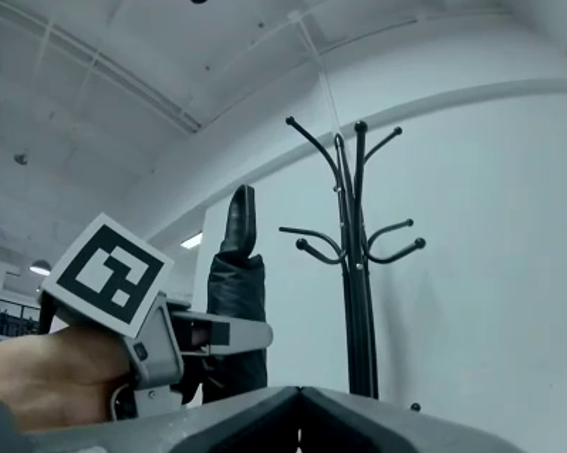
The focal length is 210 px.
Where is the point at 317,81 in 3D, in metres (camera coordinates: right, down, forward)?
(0.228, -1.071, 1.483)

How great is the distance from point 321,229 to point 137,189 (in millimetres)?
3911

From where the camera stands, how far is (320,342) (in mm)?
676

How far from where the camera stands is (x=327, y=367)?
2.029 feet

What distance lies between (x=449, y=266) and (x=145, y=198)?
343.7 cm

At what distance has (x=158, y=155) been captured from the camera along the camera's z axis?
3.13 metres

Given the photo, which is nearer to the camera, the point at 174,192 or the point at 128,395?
the point at 128,395

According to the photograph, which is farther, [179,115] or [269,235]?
[179,115]

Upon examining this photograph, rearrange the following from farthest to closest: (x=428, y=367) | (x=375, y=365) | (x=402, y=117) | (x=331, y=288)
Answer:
(x=402, y=117)
(x=331, y=288)
(x=428, y=367)
(x=375, y=365)

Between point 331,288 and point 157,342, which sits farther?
point 331,288

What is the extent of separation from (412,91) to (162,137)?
10.059 ft

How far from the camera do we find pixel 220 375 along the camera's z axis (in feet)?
0.54

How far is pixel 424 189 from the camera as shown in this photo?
2.366ft

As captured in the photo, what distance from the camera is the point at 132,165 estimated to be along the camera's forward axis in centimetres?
324.5

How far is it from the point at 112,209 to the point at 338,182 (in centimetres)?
526.8

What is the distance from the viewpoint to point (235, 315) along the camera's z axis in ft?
0.66

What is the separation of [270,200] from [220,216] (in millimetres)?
431

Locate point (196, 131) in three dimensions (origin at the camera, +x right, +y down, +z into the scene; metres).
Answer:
(-1.059, -1.195, 2.577)

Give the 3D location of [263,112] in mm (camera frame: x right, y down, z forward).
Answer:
(-165, -919, 1707)

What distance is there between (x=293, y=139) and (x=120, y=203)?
4410mm

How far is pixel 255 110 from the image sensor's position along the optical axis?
6.033ft

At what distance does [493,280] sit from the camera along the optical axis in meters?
0.45

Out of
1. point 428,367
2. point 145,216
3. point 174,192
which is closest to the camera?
point 428,367
